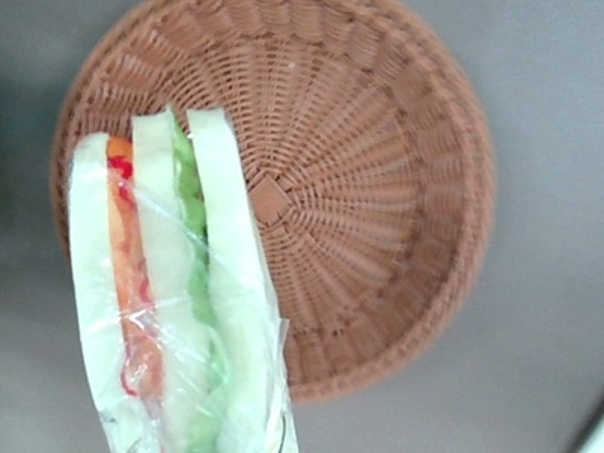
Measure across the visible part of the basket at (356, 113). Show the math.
Physical size ≈ 28.0 cm
Edges: (104, 38), (471, 284)
Size in pixels = √((471 - 104)² + (284 - 38)²) = 442 px
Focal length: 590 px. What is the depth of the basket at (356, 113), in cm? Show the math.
Depth = focal length · physical size / size in pixels = 590 · 28.0 / 442 = 37.4 cm
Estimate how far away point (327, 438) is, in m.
0.511
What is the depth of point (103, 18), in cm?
40.7
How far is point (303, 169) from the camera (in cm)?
41.1
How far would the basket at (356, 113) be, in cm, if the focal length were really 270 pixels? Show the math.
Depth = focal length · physical size / size in pixels = 270 · 28.0 / 442 = 17.1 cm
